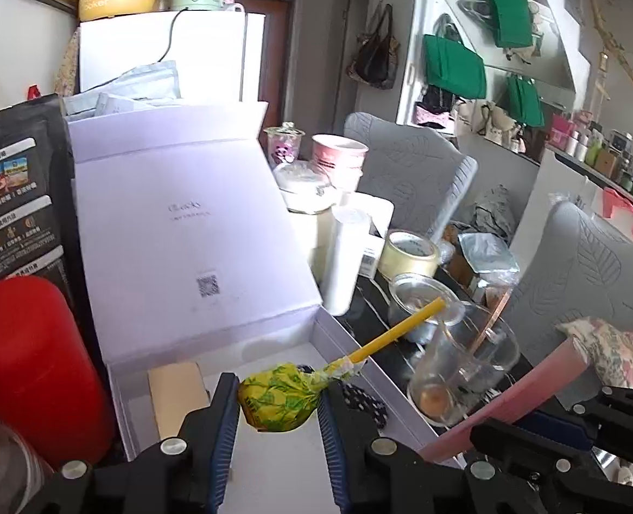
Prompt: Find the real distance, not the image one, between the spot at pixel (161, 228) and the spot at pixel (549, 259). Tell me briefly.
Response: Somewhere around 65.9 cm.

Prompt: The spot at pixel (161, 228) and the spot at pixel (314, 96): which one is nearer to the camera? Tell me briefly.
Response: Should be the spot at pixel (161, 228).

Prompt: Is the spot at pixel (549, 259) located more distant from the camera compared to the spot at pixel (109, 488)?
Response: yes

Prompt: Could you check if the spot at pixel (10, 161) is closer to the camera than 10 cm?
Response: no

